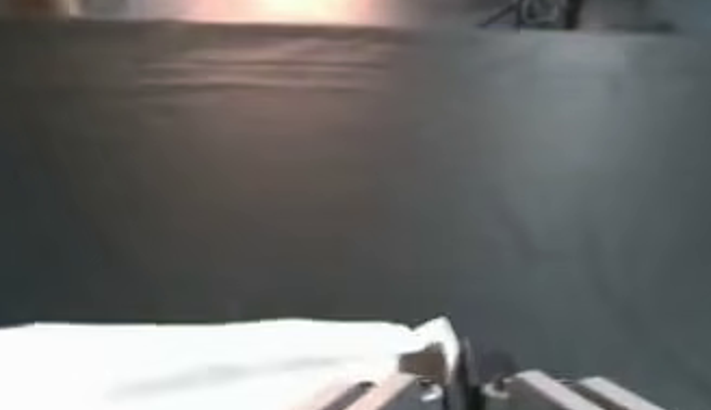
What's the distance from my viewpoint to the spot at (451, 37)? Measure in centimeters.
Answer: Maybe 47.8cm.
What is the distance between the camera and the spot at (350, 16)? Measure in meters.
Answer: That's 2.950m.
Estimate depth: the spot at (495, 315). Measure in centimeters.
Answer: Roughly 25.9cm from the viewpoint.
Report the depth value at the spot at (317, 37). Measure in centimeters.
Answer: About 48.9cm.
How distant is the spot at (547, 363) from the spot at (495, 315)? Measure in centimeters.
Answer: Straight line: 2.8cm.
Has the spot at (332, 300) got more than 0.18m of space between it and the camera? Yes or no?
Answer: yes
